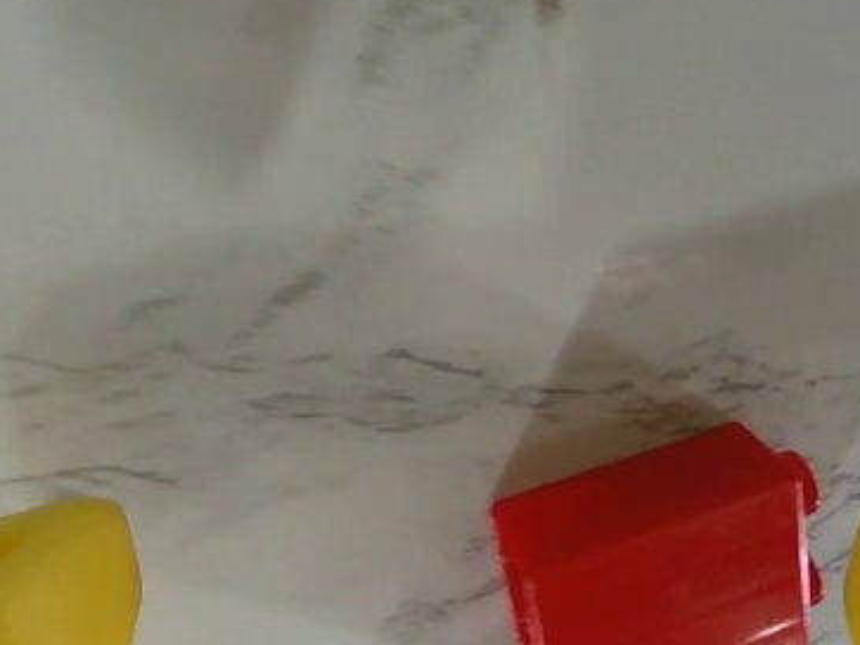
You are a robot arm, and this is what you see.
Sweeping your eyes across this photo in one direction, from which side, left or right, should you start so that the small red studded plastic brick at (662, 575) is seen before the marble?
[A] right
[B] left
A
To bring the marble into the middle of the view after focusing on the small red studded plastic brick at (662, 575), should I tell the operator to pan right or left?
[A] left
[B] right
A
